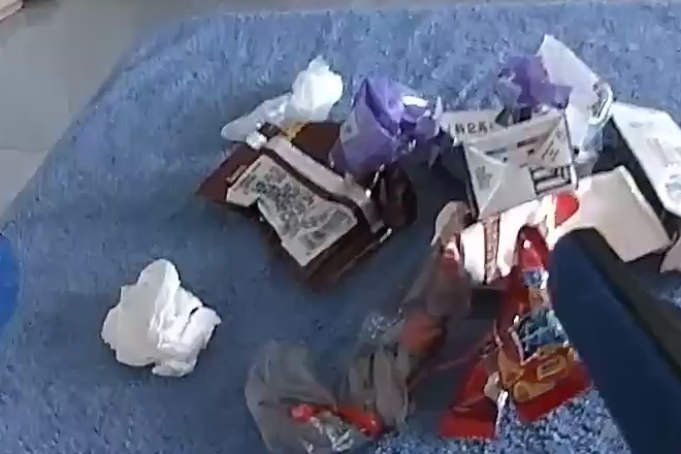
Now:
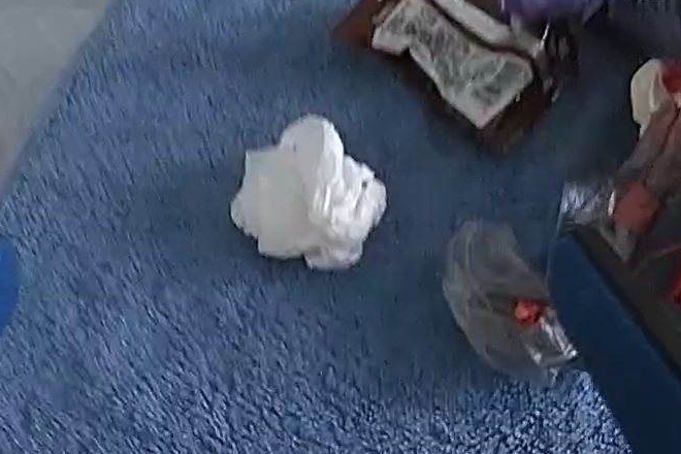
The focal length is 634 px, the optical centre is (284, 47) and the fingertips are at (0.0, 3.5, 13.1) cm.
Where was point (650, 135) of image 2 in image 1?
[426, 270]
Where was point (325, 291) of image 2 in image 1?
[167, 393]
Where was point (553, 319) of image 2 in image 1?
[329, 419]
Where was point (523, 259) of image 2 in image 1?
[312, 372]
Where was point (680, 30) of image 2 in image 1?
[466, 176]
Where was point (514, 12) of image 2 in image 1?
[344, 167]
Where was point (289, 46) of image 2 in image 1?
[172, 202]
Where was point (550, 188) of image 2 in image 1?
[360, 315]
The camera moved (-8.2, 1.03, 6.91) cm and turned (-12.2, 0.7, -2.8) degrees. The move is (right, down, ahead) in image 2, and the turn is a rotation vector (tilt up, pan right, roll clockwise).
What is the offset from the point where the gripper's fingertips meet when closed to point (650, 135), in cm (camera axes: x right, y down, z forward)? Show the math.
In image 1: (426, 270)
Lens distortion: too large to triangulate
Depth ≈ 20.7 cm
Right of the camera ≈ 13.7 cm
Down from the camera ≈ 3.3 cm
From the fingertips = (right, down, depth) - fingertips = (13.7, 3.3, 20.7) - (0.0, 3.5, 13.1) = (13.7, -0.2, 7.6) cm
If I closed now, would that point be between the fingertips? no
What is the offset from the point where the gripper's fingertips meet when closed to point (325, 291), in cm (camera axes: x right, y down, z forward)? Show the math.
In image 1: (167, 393)
Lens distortion: too large to triangulate
Depth ≈ 22.7 cm
Right of the camera ≈ 1.5 cm
Down from the camera ≈ 9.2 cm
From the fingertips = (right, down, depth) - fingertips = (1.5, 9.2, 22.7) - (0.0, 3.5, 13.1) = (1.5, 5.7, 9.6) cm
If I closed now, would that point be between the fingertips? no
